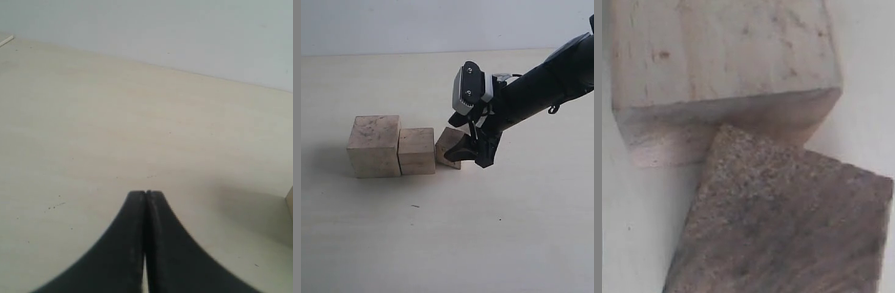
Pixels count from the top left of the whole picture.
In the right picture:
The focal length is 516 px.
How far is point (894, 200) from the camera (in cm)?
18.2
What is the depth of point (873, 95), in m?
0.20
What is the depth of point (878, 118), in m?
0.19
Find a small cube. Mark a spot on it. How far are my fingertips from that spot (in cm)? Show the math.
Where the fingertips would meet: pixel (747, 213), depth ≈ 12.0 cm
Small cube: pixel (777, 249), depth ≈ 12.1 cm
Ahead = object depth - fingertip depth = 12.1 - 12.0 = 0.1 cm
Right of the fingertips ≈ 0.7 cm
Down from the fingertips ≈ 0.9 cm
Distance = √(ahead² + right² + down²) = √(0.1² + 0.7² + 0.9²) = 1.1 cm
